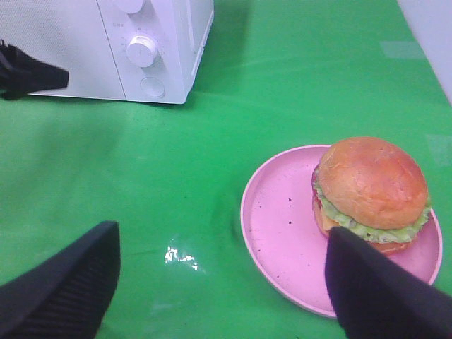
the microwave located at [123, 49] lateral offset from jaws - Left: 5 in
fingertip approach offset of the burger located at [369, 186] - 8 in
the burger located at [369, 186] offset left or right of the fingertips - Right: 6 in
TCP lateral offset to the pink plate located at [286, 244] - Right: 3 in
side offset from the fingertips to the round button located at [152, 87] - Left: 4 in
